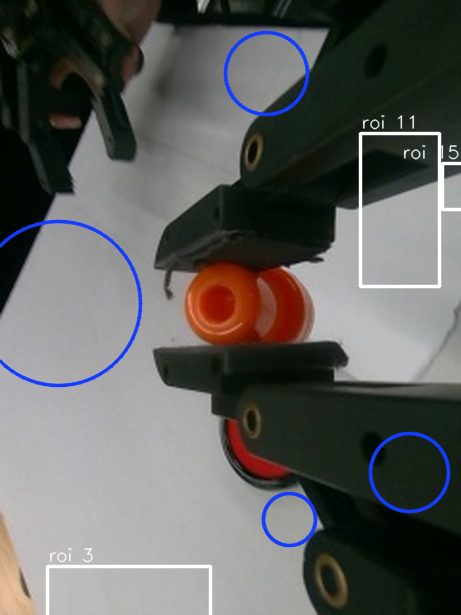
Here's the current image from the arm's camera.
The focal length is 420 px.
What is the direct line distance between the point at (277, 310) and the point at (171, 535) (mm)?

Approximately 219 millimeters.

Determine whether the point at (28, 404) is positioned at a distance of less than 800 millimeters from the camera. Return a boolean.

True

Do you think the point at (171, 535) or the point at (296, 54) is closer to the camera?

The point at (171, 535).

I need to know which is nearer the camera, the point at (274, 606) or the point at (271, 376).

The point at (271, 376).

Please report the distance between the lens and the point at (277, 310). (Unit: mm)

Approximately 108 millimeters.

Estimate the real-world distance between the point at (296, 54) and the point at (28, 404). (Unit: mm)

Approximately 392 millimeters.

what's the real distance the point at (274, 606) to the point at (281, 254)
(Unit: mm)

Approximately 204 millimeters.

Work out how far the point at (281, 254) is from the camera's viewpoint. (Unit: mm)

Approximately 97 millimeters.

